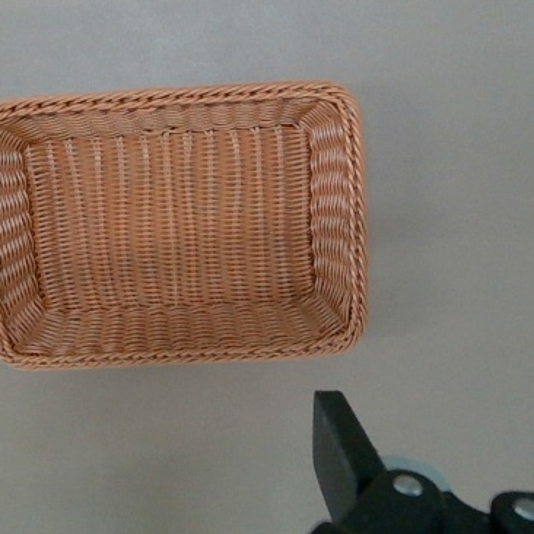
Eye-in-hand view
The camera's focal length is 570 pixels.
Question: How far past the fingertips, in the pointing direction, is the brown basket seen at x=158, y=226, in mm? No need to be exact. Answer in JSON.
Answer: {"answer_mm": 387}

